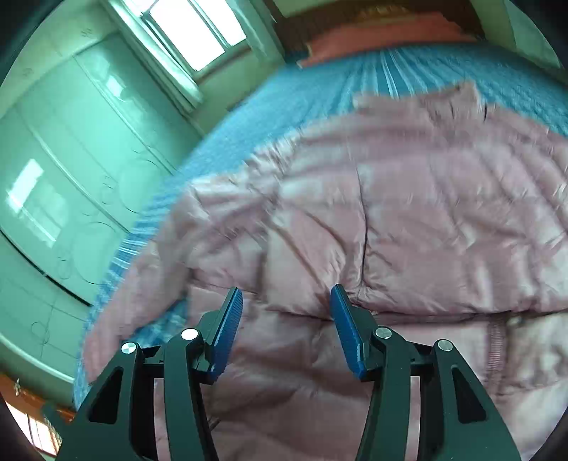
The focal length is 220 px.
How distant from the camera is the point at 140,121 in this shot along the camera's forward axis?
1.522m

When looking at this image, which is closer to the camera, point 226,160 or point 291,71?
point 226,160

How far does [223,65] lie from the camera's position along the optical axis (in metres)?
1.418

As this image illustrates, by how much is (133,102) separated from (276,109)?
1963 mm

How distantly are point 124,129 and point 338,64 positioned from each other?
6.112 ft

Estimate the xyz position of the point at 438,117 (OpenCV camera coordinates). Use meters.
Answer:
(0.177, -0.141, 0.182)

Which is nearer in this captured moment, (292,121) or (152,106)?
(292,121)

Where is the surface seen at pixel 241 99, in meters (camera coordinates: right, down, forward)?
(-0.423, -1.264, 1.666)

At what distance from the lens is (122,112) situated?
1336mm

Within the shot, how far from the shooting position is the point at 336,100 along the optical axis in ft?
1.333

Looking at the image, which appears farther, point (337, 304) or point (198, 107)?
point (198, 107)

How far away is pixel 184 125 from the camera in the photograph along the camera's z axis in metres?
1.951

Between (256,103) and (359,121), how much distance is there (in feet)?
2.116

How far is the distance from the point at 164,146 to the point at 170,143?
0.242ft

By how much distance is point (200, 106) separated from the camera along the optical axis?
5.998 ft

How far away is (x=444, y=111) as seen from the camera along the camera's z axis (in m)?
0.181

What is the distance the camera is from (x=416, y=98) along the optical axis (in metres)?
0.222
